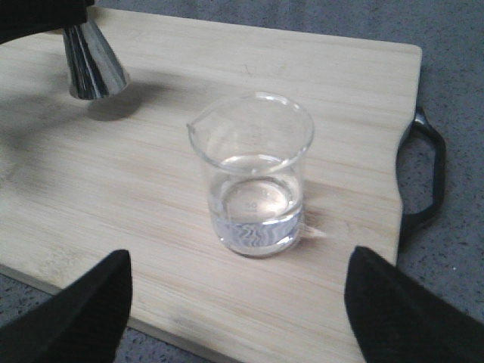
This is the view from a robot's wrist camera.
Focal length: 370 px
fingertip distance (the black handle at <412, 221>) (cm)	11.1
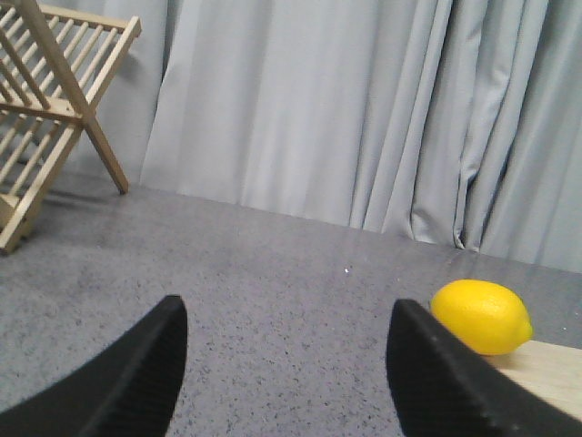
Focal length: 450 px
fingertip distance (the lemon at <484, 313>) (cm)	33.8
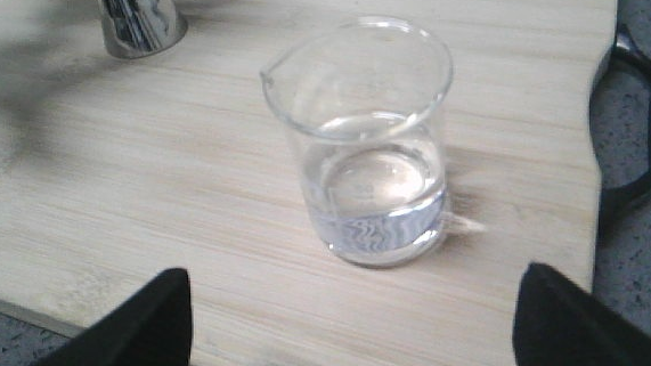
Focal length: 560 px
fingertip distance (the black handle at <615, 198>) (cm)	10.9
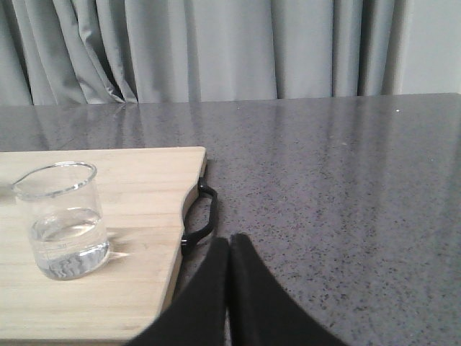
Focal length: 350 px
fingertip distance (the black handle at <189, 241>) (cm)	15.1
